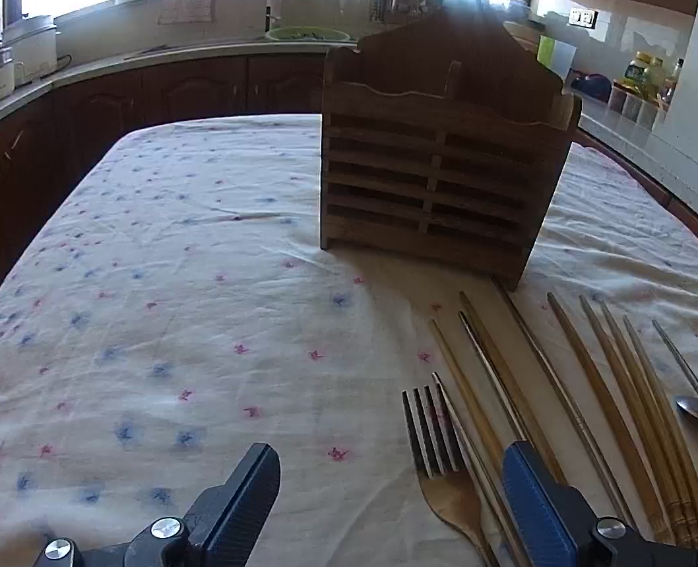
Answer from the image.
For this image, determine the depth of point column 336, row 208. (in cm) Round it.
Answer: 27
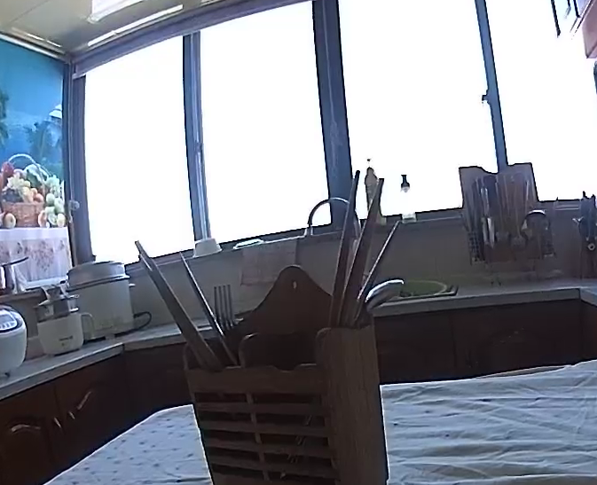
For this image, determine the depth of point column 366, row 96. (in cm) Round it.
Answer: 231
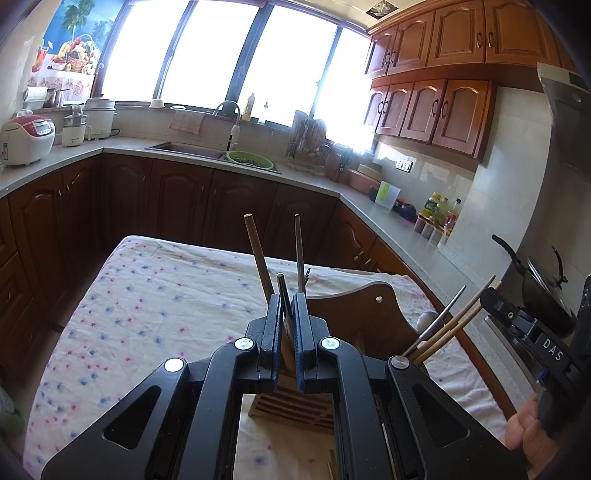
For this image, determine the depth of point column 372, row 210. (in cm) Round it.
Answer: 115
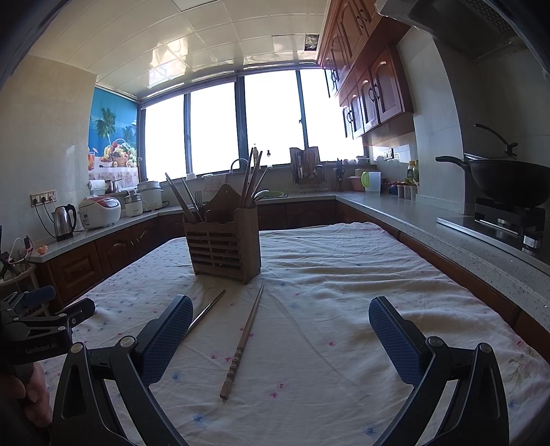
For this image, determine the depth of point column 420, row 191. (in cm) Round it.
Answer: 86
